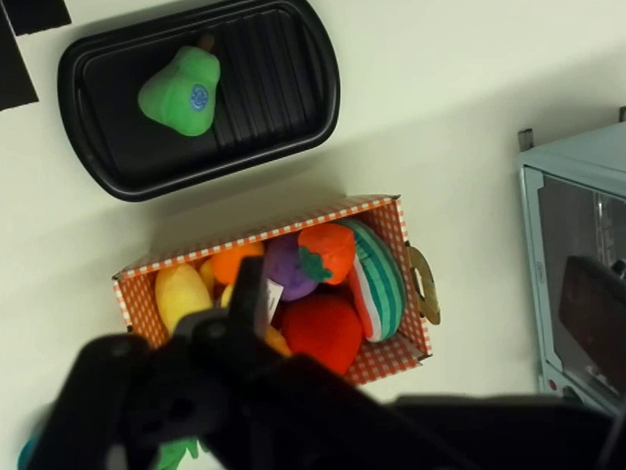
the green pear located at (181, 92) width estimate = 0.08 metres
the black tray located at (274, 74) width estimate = 0.16 metres
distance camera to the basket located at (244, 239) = 0.48 metres
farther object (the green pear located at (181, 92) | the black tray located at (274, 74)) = the black tray
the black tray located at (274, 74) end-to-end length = 0.26 metres
